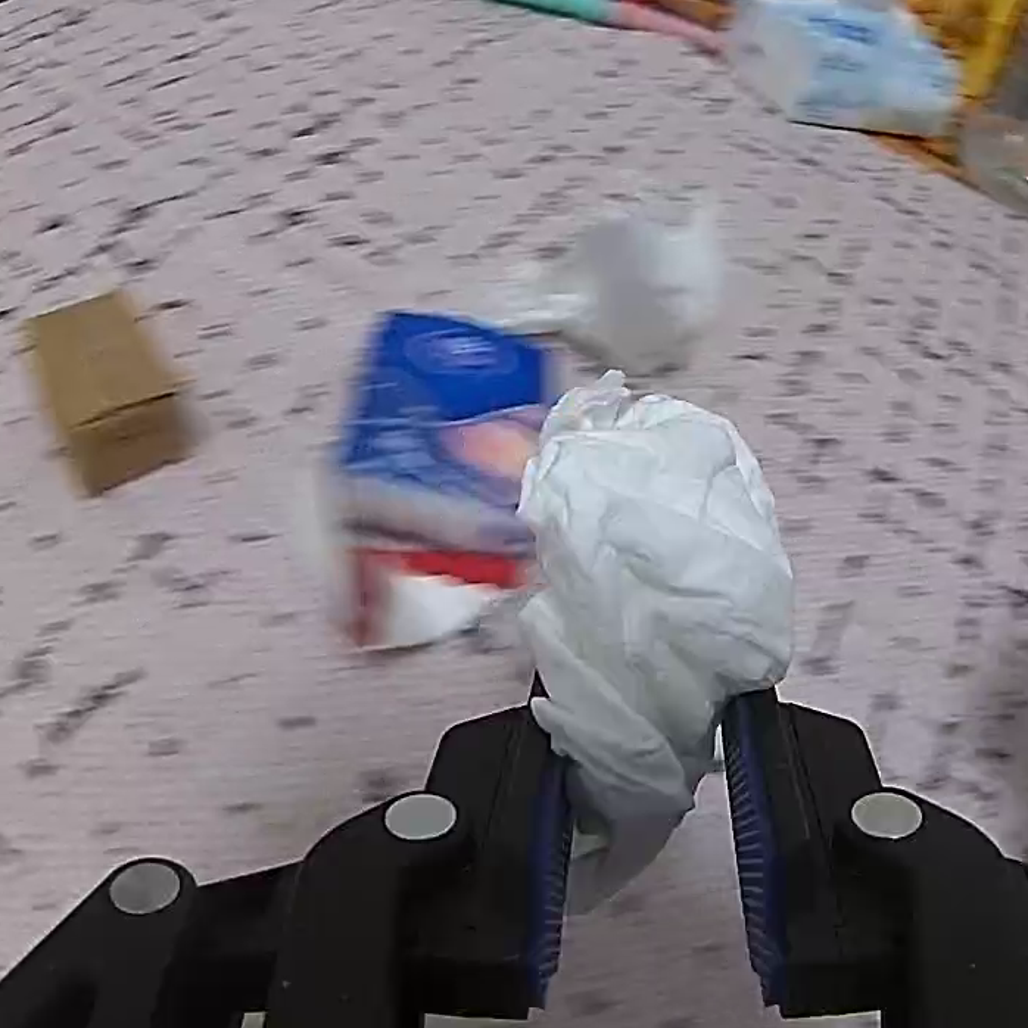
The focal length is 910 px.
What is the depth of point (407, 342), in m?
0.248
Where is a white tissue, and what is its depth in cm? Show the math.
Pixel: (657, 616)
Edge pixels: (532, 650), (791, 609)
Apparent size = sqrt((791 - 532)^2 + (650 - 609)^2) = 262 px
Actual size: about 3.1 cm
Distance = focal length * actual size / apparent size = 910 * 3.1 / 262 = 10.8 cm
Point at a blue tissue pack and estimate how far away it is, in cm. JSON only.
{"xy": [452, 396], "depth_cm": 23.7}
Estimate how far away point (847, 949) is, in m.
0.064
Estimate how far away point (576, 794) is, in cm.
9.7
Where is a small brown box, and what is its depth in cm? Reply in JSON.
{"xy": [117, 410], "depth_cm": 19.3}
